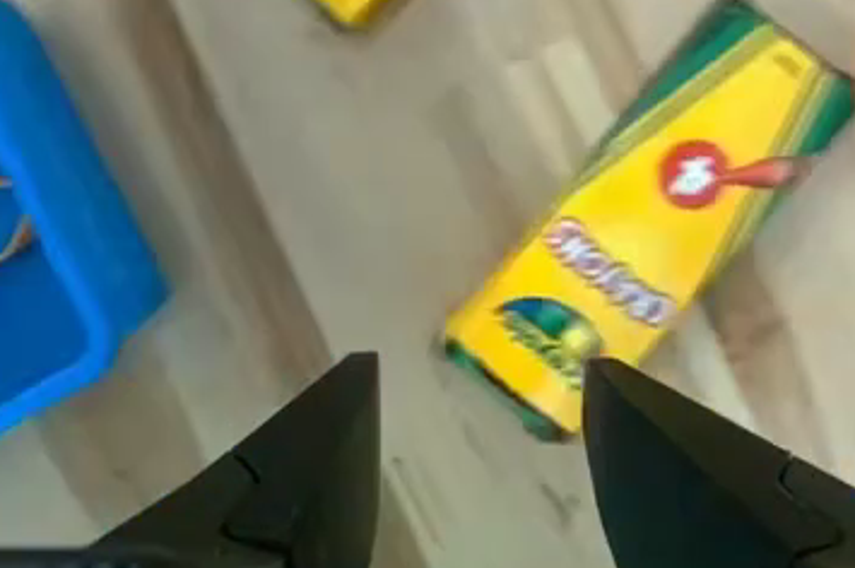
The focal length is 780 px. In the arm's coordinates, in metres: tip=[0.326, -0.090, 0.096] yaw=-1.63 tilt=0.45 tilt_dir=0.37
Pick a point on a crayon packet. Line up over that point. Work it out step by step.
Crayon packet: pixel (649, 237)
Going straight down, the gripper lands at: (518, 369)
Gap right in the image ~ 0.029 m
Gap up in the image ~ 0.030 m
Image right, in the arm's axes = (cos(yaw), sin(yaw)) = (cos(-1.63), sin(-1.63)) = (-0.059, -0.998)
Image up, in the arm's axes = (-sin(yaw), cos(yaw)) = (0.998, -0.059)
Move = gap right * image right + gap up * image up = 0.029 * (-0.059, -0.998) + 0.030 * (0.998, -0.059) = (0.028, -0.031) m
New position = tip + move = (0.326, -0.090) + (0.028, -0.031) = (0.354, -0.121) m
Distance to move = sqrt(0.028**2 + (-0.031)**2) = 0.042 m
Already lined up (within 0.02 m)? 0.042 >= 0.02, so no
